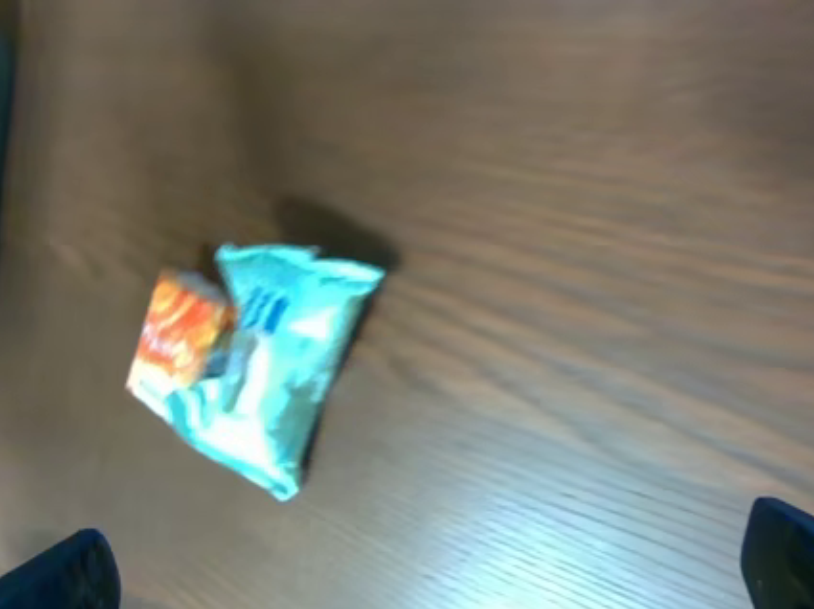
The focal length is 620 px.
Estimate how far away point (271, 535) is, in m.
0.337
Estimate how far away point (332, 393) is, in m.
0.313
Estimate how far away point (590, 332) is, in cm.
24.8
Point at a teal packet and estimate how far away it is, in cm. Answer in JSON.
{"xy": [246, 412], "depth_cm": 28.7}
